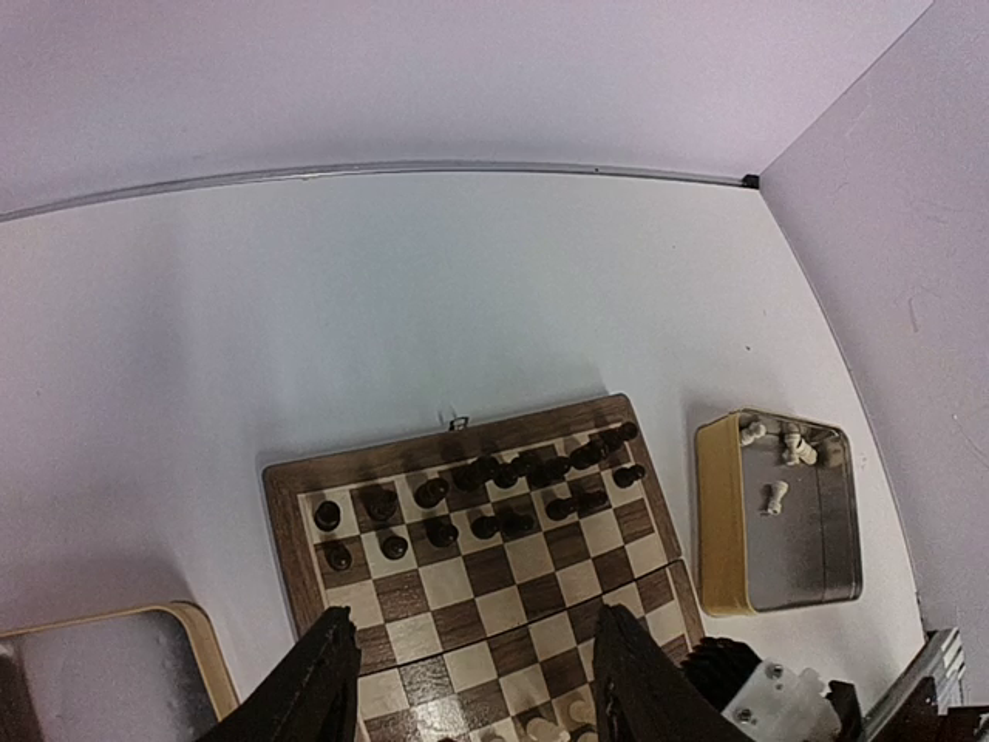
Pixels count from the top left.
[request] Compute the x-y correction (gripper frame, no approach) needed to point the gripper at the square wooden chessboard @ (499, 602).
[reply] 1.3 cm to the right, then 19.6 cm down
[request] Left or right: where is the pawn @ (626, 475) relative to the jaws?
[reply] Right
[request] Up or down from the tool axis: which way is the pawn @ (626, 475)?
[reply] Down
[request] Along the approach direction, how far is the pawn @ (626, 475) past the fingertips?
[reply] 24.9 cm
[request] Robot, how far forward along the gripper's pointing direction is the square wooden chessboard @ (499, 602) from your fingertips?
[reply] 16.6 cm
